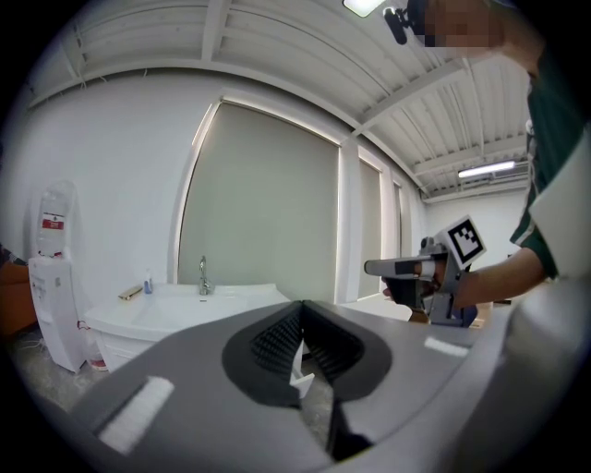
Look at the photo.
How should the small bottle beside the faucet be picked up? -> Grip its sides gently and keep it upright.
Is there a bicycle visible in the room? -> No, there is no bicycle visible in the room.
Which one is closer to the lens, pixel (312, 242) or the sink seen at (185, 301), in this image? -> The sink seen at (185, 301)
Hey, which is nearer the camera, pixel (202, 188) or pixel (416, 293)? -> Pixel (416, 293)
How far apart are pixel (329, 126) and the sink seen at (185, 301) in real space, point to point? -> Approximately 213.5 centimetres
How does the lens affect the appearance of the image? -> The wide-angle lens bends straight lines into curves and leaves the corners of the image dark.
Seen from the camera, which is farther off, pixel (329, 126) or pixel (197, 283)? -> Pixel (329, 126)
